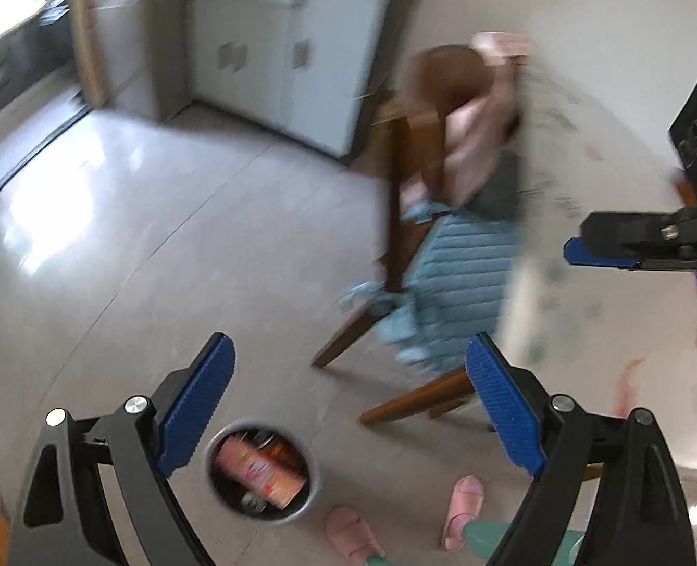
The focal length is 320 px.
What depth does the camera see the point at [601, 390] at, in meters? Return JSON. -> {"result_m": 0.235}
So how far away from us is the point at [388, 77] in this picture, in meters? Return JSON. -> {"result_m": 1.124}
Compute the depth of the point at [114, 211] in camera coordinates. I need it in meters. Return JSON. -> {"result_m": 0.994}
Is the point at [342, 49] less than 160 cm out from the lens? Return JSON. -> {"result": true}
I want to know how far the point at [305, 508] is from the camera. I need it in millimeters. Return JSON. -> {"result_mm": 544}
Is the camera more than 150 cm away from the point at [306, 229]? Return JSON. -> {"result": false}
